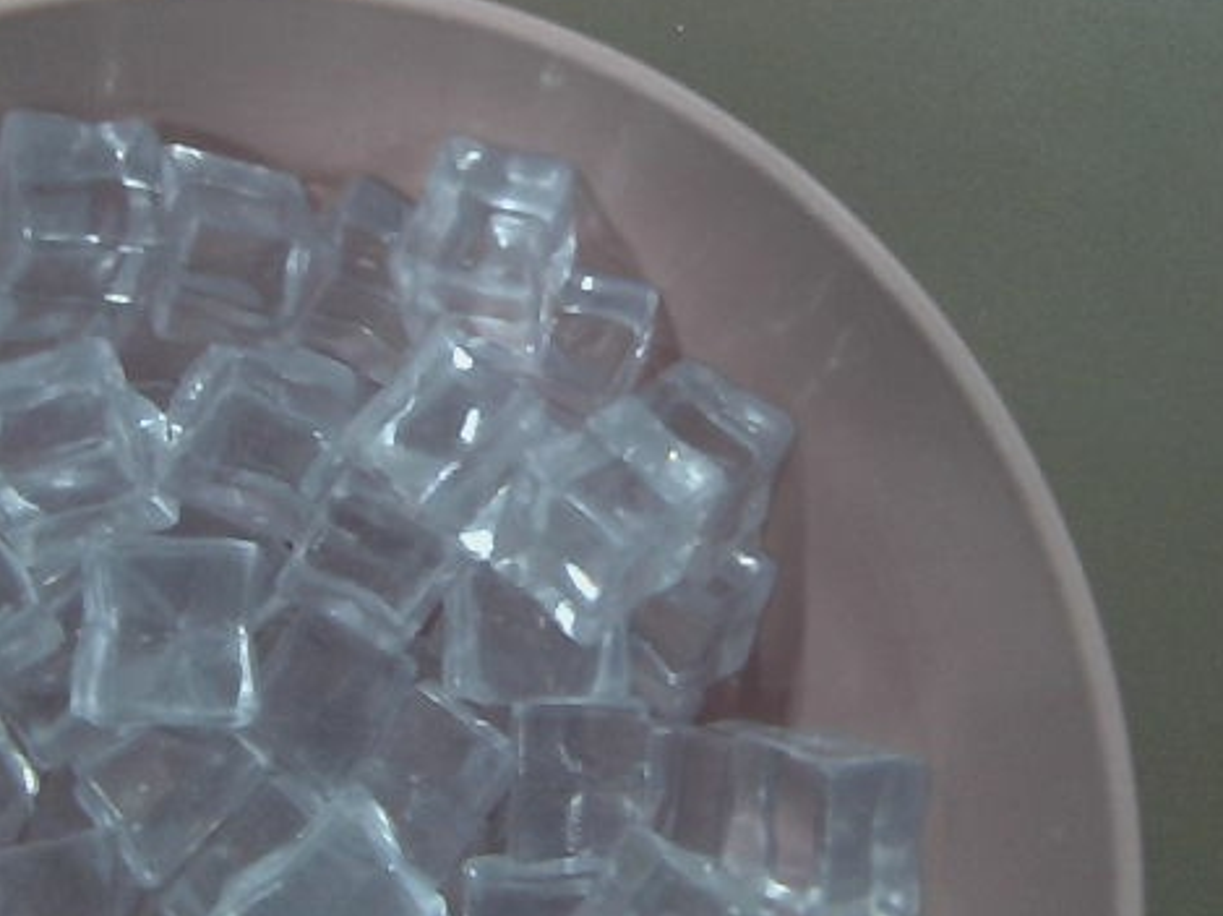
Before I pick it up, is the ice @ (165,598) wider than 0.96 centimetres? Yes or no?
yes
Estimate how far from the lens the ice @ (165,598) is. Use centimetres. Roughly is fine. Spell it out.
sixteen centimetres
